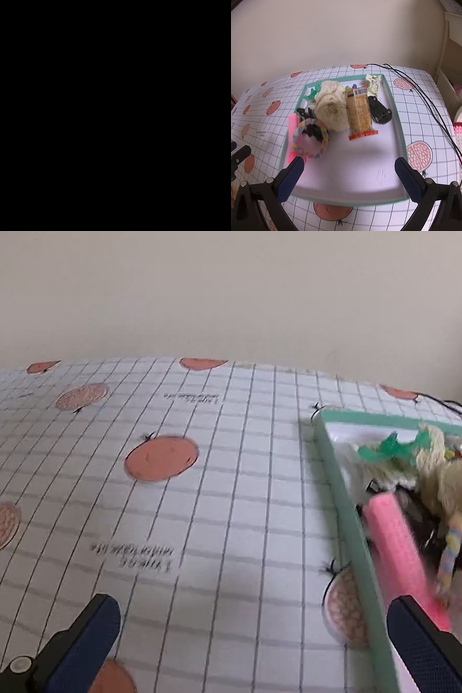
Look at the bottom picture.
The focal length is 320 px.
estimated depth of pixel [411, 362]:
46.6 centimeters
estimated depth of the gridded tablecloth at [170, 555]:
22.0 centimeters
estimated depth of pixel [90, 673]:
7.3 centimeters
estimated depth of pixel [36, 576]:
20.0 centimeters
